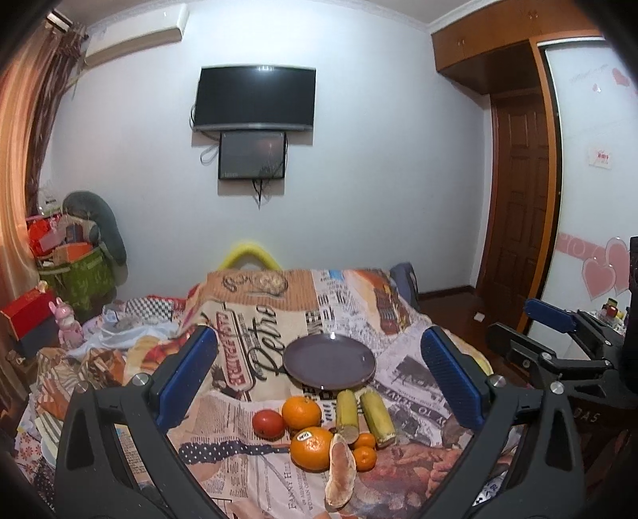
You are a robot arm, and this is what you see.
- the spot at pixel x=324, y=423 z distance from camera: 33 centimetres
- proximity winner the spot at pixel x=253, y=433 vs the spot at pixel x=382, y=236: The spot at pixel x=253, y=433
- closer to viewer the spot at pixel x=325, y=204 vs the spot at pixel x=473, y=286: The spot at pixel x=325, y=204
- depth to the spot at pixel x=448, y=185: 179 centimetres
